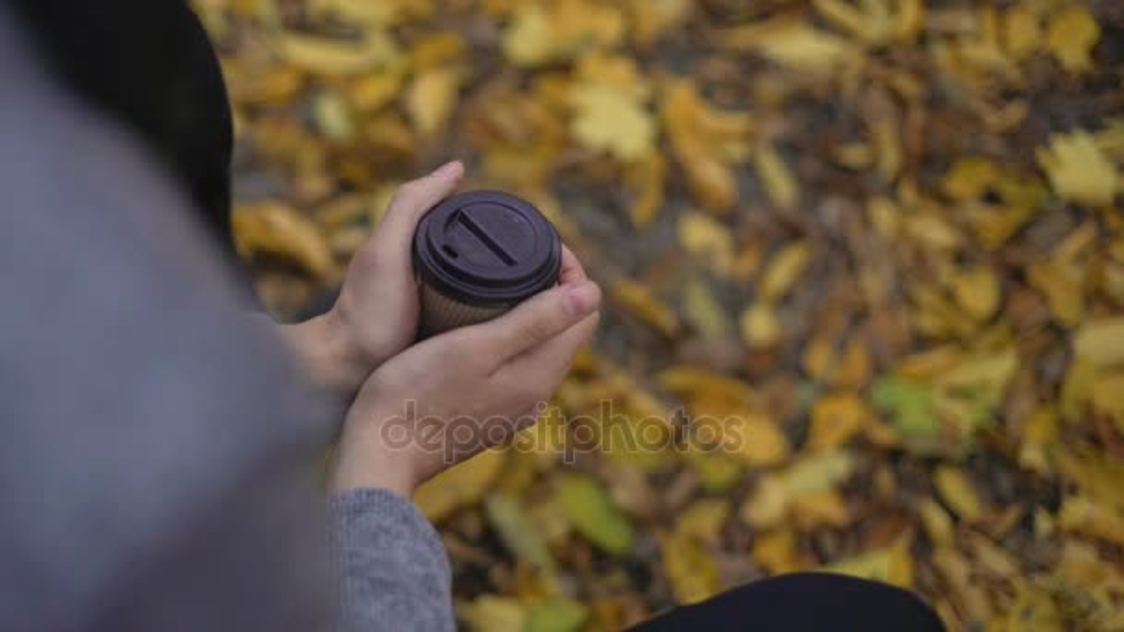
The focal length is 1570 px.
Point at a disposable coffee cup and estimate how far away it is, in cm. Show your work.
Location: (481, 259)
Endpoints: (422, 296), (546, 218)
Size in the image = √((546 - 422)² + (296 - 218)²) = 146 px
Actual size ≈ 8.5 cm
Depth = focal length × actual size / size in the image = 1570 × 8.5 / 146 = 91.4 cm
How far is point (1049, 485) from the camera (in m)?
1.22
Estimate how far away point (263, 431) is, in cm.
54.7
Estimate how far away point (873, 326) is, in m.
1.30
